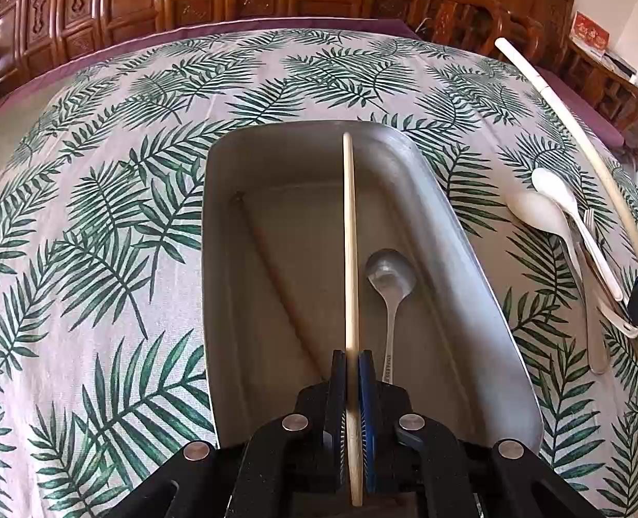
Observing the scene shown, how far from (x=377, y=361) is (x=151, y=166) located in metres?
0.230

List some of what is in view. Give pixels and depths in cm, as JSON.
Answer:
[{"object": "metal tray", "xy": [435, 218], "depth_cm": 16.6}, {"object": "pale chopstick", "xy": [350, 239], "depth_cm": 14.9}, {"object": "metal spoon", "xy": [391, 285], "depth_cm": 18.1}, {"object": "fork", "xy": [592, 234], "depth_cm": 22.3}, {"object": "white spoons", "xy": [550, 211], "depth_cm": 21.0}]

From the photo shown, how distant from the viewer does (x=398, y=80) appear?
1.163ft

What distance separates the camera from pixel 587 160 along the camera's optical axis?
330 mm

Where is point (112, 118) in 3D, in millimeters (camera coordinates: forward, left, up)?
(280, 237, 161)

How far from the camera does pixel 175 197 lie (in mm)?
215

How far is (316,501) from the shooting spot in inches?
4.59

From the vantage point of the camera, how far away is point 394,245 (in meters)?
0.201

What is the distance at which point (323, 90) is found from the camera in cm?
31.6

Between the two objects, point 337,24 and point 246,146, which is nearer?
point 246,146

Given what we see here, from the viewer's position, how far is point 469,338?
14.5 cm

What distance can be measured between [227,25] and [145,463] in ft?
3.614

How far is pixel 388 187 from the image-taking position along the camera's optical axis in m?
0.216

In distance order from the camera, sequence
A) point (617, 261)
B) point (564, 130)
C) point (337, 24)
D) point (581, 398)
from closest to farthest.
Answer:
point (581, 398) → point (617, 261) → point (564, 130) → point (337, 24)

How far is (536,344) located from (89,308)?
29.3cm

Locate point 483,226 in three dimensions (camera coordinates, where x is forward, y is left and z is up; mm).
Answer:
(222, -127, 27)

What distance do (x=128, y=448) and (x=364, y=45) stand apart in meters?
0.563

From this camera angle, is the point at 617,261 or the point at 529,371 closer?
the point at 529,371
